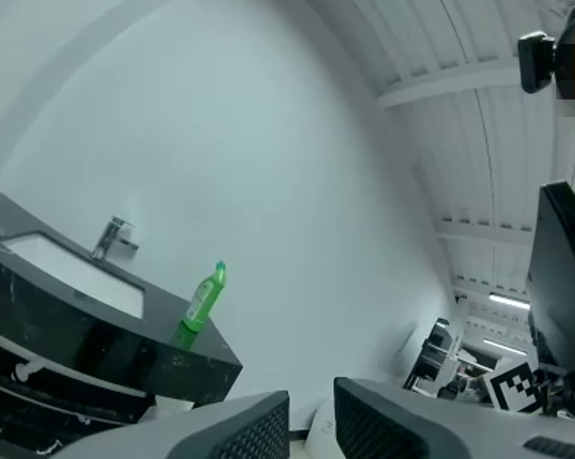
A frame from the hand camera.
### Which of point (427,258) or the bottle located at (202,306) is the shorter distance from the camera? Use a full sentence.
Between point (427,258) and the bottle located at (202,306), the lens is nearest to the bottle located at (202,306).

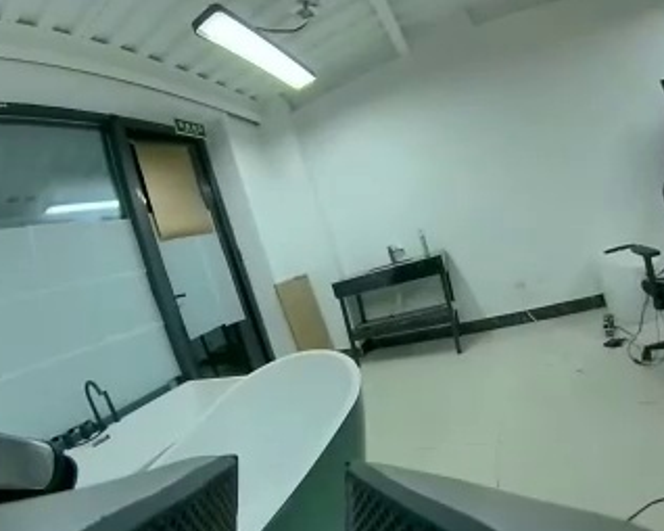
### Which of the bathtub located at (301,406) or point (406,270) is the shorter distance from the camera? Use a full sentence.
Between the bathtub located at (301,406) and point (406,270), the lens is nearest to the bathtub located at (301,406).

